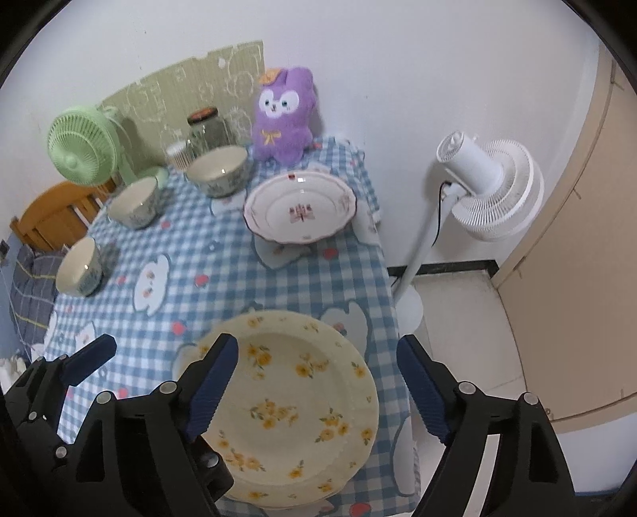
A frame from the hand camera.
depth of the spot at column 180, row 366 (metres) = 0.263
depth of the spot at column 303, row 219 (metres) = 0.384
depth of the spot at column 452, row 202 (metres) = 0.536
depth of the spot at column 219, row 273 (metres) = 0.341
depth of the spot at column 196, row 162 (metres) = 0.414
depth of the spot at column 227, row 373 (metres) = 0.099
the spot at column 262, row 305 distance to camera (metres) = 0.307
the spot at column 303, row 219 / the spot at column 262, row 305 distance (metres) = 0.156
